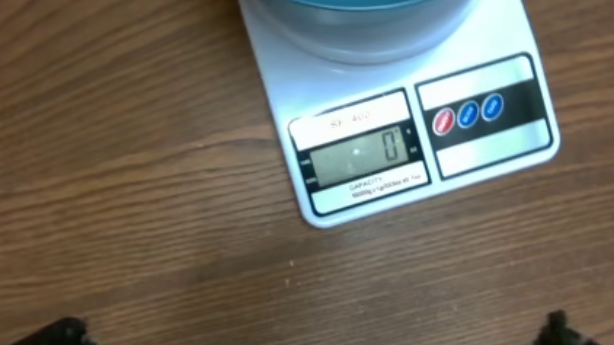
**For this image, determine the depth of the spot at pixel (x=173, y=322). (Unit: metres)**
It's about 0.274 m away.

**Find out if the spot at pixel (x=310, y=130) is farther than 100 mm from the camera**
Yep.

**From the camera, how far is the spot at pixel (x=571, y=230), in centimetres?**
The spot at pixel (x=571, y=230) sits about 27.3 cm away.

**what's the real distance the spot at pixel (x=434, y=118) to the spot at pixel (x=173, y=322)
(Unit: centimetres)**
approx 18.9 cm

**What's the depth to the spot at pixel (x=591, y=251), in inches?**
Around 10.7 in.

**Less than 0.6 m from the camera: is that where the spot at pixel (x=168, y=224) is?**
Yep.

